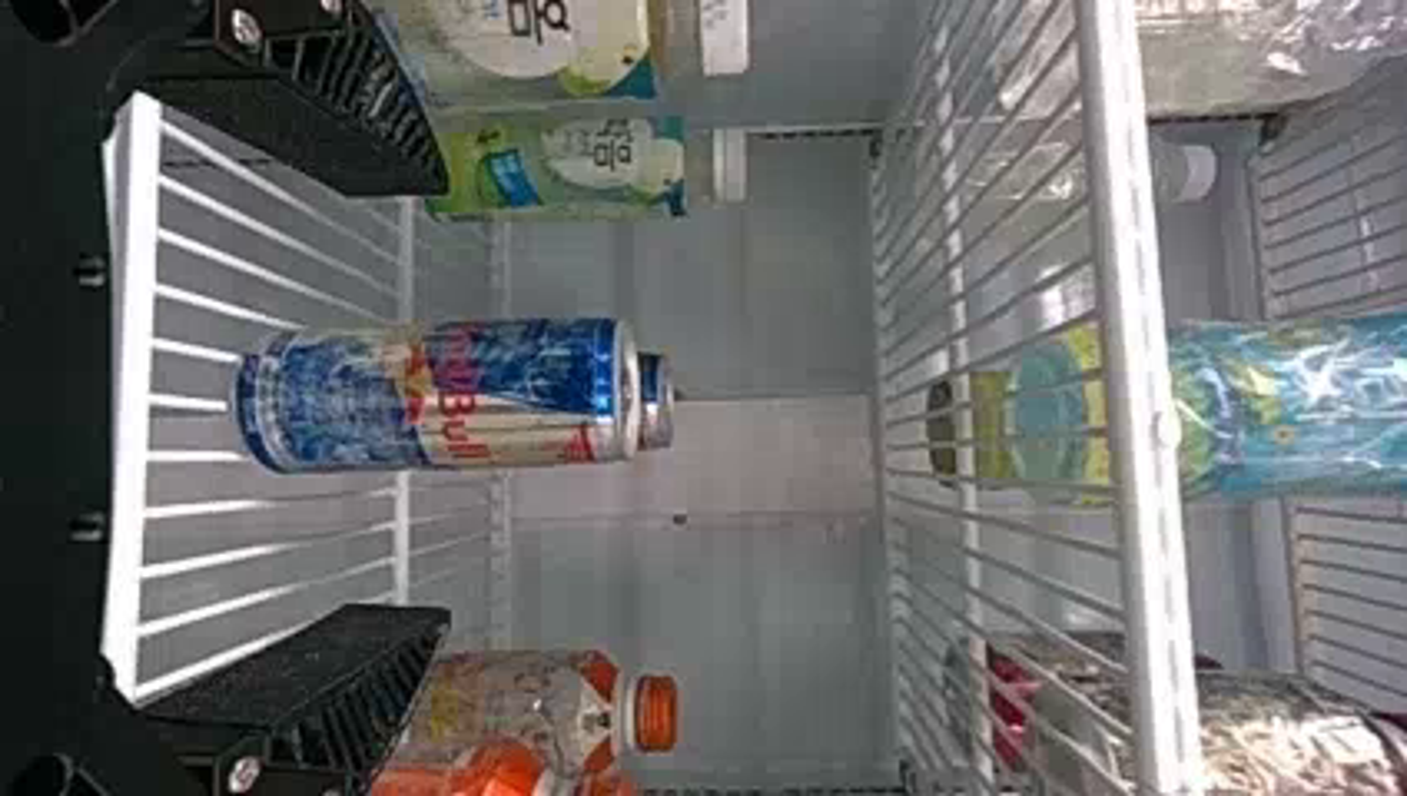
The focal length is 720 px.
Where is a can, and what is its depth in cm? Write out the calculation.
Position in the image: (472, 393)
Endpoints: (434, 326), (439, 465)
Apparent span = √((439 - 434)² + (465 - 326)²) = 139 px
Actual span ≈ 4.8 cm
Depth = focal length × actual span / apparent span = 720 × 4.8 / 139 = 24.9 cm
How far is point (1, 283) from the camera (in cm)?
7.3
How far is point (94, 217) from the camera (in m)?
0.082
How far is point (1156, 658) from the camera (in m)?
0.179
